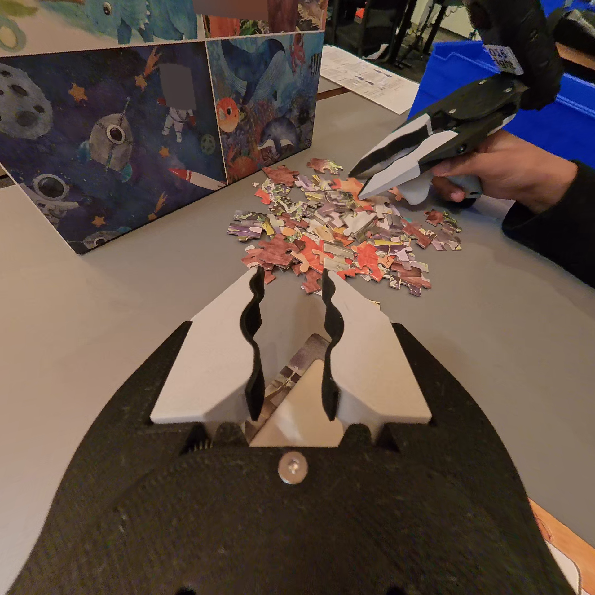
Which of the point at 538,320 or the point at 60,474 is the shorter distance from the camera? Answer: point at 60,474
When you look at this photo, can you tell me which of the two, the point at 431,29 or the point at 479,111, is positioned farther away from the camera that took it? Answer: point at 431,29
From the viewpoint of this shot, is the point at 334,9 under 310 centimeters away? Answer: yep
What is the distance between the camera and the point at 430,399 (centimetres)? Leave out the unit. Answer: 6.7
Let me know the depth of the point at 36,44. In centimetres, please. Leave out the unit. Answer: 12.5
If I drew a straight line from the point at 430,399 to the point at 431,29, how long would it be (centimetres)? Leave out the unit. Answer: 518.3
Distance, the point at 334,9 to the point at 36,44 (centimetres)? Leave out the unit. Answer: 217.5
